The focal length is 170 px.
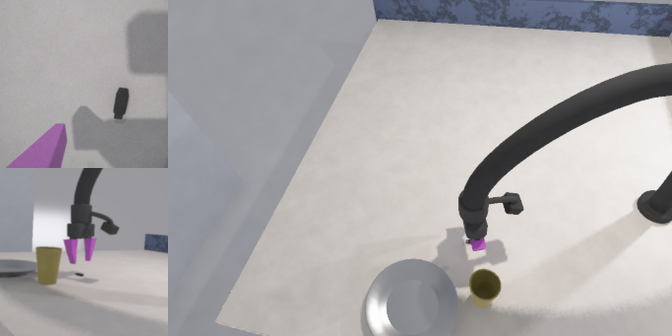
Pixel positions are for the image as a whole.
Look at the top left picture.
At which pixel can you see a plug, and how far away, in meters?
(121,103), 0.146 meters

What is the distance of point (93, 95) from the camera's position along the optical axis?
0.508 ft

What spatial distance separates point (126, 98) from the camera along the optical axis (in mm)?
143

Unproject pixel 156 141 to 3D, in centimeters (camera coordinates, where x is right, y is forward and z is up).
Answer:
(7.5, 16.8, -6.0)

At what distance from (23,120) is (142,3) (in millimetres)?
150

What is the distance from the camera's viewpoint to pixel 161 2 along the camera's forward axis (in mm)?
116

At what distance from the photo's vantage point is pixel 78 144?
0.596ft

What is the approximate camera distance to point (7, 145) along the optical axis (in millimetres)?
194

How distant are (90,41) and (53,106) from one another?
7.1 centimetres

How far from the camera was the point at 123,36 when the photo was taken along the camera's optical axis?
5.10 inches

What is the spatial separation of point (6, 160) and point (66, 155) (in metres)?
0.07

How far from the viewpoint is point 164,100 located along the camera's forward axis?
0.15 metres

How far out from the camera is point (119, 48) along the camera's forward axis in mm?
134

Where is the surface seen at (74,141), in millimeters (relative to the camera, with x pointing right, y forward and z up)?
(-9, 180, -61)

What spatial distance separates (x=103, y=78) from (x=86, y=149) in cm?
8.5
